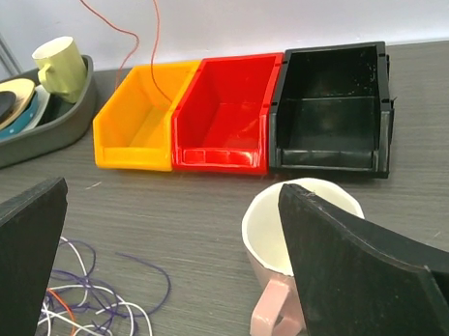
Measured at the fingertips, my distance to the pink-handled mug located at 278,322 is 0.14 metres.
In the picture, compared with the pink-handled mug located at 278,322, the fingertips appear higher.
